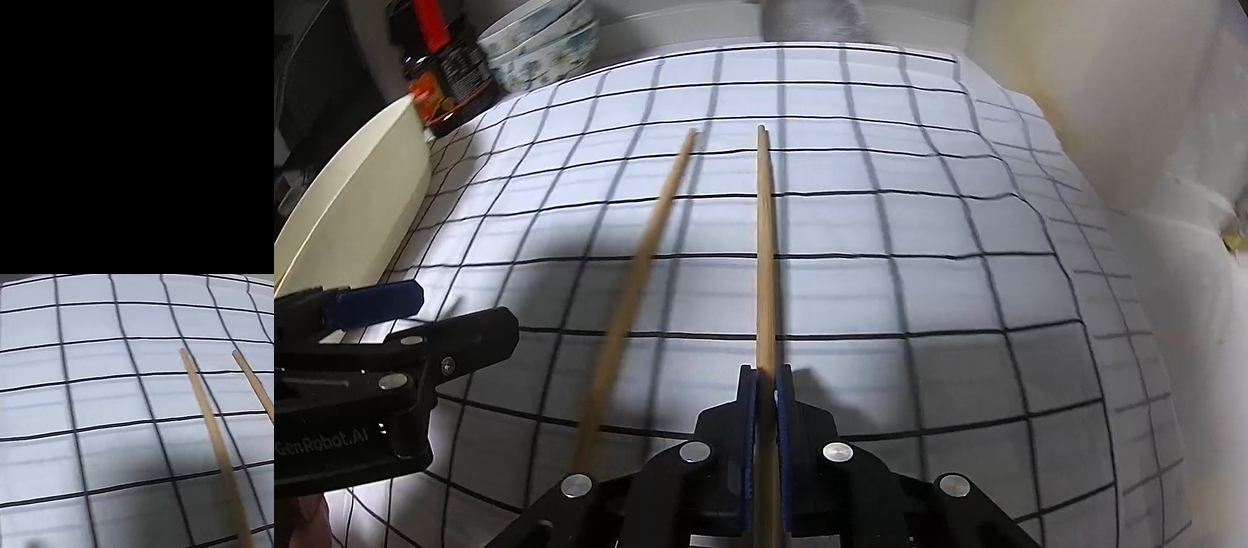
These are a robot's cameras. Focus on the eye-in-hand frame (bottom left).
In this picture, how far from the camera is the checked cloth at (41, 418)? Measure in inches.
6.8 in.
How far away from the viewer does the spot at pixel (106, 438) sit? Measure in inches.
6.7 in.
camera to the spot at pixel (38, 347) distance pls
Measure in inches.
8.3 in.
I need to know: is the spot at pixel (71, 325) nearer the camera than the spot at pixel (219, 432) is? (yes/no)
No.
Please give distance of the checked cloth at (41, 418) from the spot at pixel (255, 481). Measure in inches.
5.2 in.
